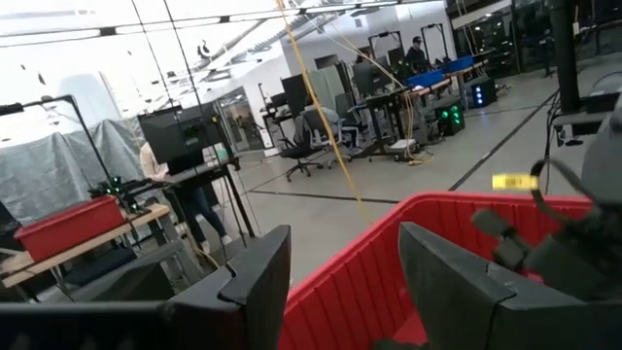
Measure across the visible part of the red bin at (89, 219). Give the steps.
Actual size: about 22.6 cm
Edges: (62, 212), (76, 244)
Size in pixels = sqrt((76 - 62)^2 + (244 - 212)^2) = 35 px
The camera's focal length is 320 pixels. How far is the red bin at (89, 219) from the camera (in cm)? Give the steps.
Distance from the camera = focal length * actual size / size in pixels = 320 * 22.6 / 35 = 206.6 cm
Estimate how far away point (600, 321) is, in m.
0.04
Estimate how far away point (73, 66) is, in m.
3.82
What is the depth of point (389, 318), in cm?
55.5
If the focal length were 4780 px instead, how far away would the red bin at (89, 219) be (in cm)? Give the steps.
Distance from the camera = focal length * actual size / size in pixels = 4780 * 22.6 / 35 = 3086.5 cm
